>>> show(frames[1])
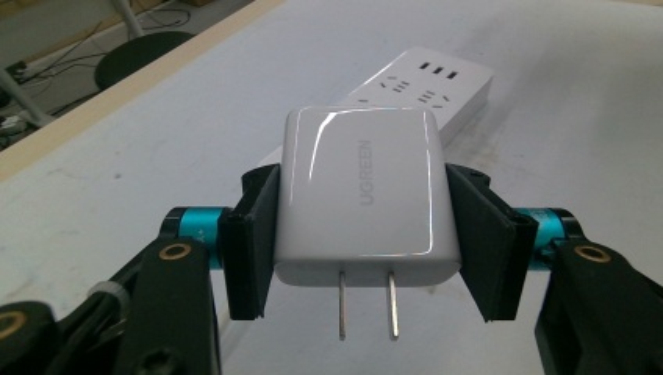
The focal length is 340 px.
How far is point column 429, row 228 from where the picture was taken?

0.088 m

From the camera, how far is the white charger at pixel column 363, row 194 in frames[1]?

0.092 m

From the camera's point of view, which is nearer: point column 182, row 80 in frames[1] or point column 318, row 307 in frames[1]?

Point column 318, row 307 in frames[1]

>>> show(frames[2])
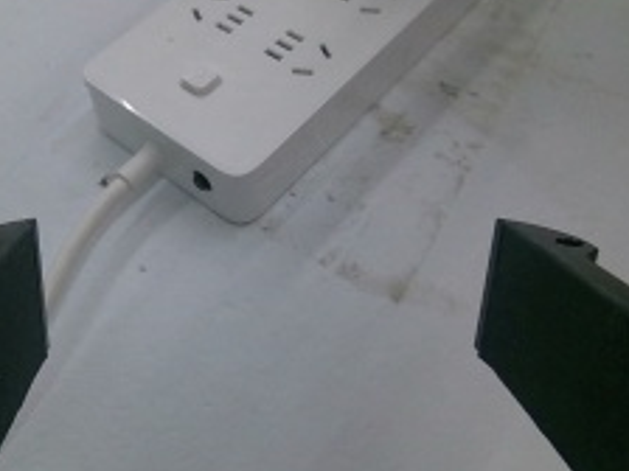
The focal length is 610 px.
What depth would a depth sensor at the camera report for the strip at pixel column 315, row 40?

0.238 m

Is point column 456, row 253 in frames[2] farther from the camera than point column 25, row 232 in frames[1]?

No

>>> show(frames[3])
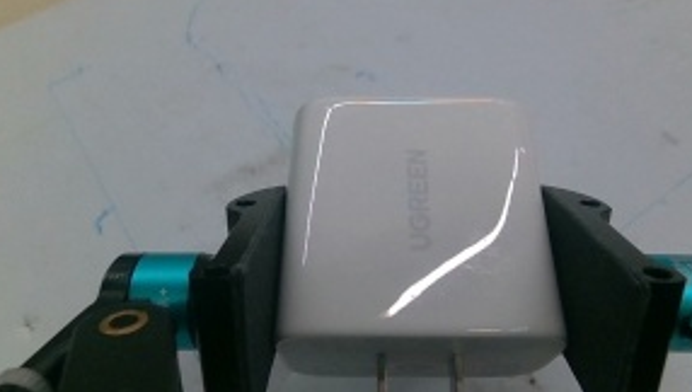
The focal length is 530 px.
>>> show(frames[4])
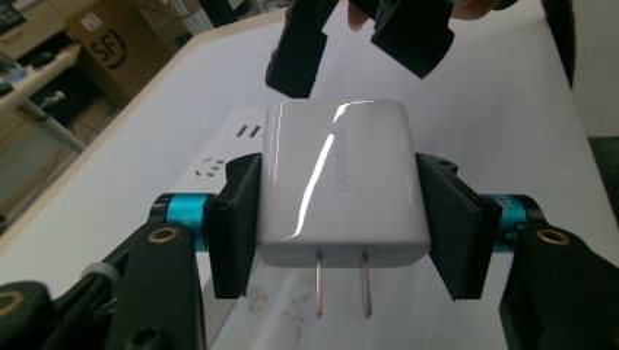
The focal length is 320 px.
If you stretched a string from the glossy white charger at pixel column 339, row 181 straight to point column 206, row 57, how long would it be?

0.501 m

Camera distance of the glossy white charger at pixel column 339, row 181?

0.085 m

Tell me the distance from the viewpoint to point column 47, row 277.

0.278 m

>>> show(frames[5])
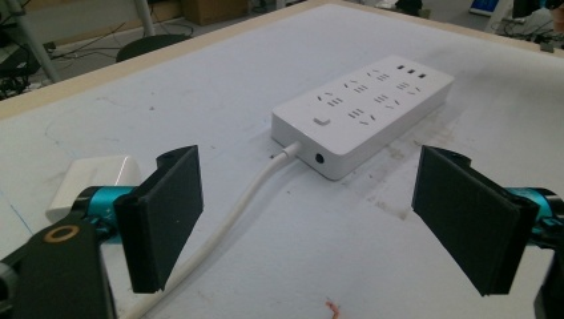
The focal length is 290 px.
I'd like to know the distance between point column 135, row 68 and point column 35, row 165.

0.210 m

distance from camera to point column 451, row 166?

0.086 m

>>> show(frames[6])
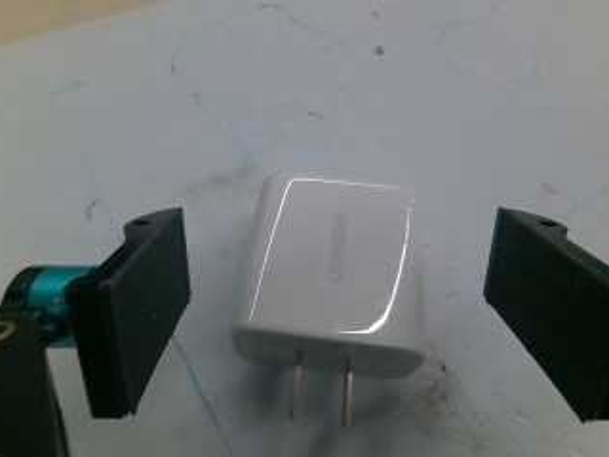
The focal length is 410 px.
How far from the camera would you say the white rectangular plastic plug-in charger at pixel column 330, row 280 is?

0.104 m

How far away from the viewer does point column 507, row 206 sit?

0.153 m

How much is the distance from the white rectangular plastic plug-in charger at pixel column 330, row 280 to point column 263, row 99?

0.105 m

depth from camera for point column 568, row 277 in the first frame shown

0.063 m

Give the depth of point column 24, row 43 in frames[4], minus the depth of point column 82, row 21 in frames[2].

1.601 m

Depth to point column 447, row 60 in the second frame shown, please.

0.275 m

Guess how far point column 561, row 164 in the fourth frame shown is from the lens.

0.174 m

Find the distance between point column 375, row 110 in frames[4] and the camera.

0.098 m

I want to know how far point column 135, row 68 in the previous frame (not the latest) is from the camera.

0.409 m

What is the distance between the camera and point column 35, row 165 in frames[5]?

0.249 m

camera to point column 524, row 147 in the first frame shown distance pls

0.278 m

